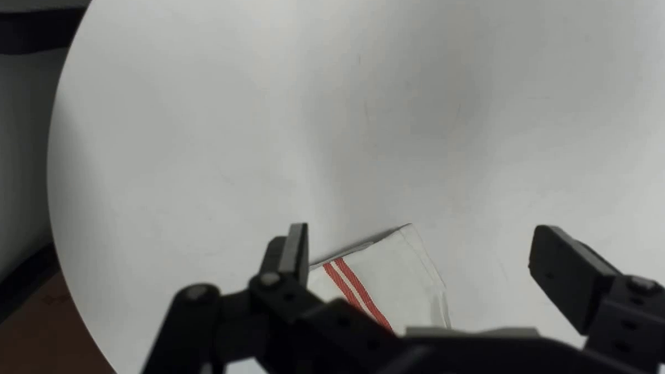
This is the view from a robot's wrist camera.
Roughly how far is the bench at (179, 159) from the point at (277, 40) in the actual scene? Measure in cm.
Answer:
Approx. 15.6 cm
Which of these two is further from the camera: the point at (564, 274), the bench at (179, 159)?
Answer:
The bench at (179, 159)
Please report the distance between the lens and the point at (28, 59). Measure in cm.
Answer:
Approx. 40.8 cm
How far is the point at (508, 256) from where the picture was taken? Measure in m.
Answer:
Approx. 0.417 m
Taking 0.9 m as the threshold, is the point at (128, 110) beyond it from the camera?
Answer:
No
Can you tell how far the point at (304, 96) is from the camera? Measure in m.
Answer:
Approx. 0.377 m
